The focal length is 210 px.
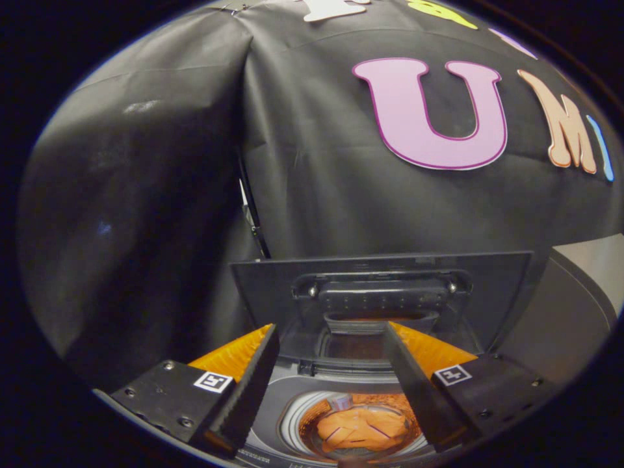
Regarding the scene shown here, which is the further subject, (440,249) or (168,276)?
(440,249)

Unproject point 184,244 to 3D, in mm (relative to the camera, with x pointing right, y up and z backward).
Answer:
(-186, -16, -272)

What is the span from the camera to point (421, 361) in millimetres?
80

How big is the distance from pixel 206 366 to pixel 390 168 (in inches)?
17.20

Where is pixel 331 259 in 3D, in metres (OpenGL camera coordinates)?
(0.019, -0.028, -0.203)

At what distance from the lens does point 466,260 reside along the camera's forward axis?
16.5cm

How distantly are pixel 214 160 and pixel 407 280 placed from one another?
1.094 feet

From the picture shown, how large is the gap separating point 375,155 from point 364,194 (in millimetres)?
95

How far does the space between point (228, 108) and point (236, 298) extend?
38.2 centimetres

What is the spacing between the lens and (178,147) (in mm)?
225

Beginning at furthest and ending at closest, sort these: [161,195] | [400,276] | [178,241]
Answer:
[178,241], [161,195], [400,276]

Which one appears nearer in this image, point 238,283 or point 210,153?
point 238,283

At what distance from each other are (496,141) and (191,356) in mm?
709

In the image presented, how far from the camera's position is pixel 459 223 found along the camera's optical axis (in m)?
0.367

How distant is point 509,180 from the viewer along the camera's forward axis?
11.05 inches

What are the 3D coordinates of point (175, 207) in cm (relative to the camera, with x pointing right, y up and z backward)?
(-18.9, 4.4, -24.9)

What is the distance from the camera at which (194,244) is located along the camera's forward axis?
0.289m

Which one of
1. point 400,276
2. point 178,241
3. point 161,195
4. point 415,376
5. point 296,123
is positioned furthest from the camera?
point 296,123

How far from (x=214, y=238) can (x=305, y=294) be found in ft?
0.651

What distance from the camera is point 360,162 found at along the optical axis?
0.403 metres

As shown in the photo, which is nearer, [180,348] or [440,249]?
[180,348]

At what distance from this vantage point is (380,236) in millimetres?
435

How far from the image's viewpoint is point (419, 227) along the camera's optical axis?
40.3cm
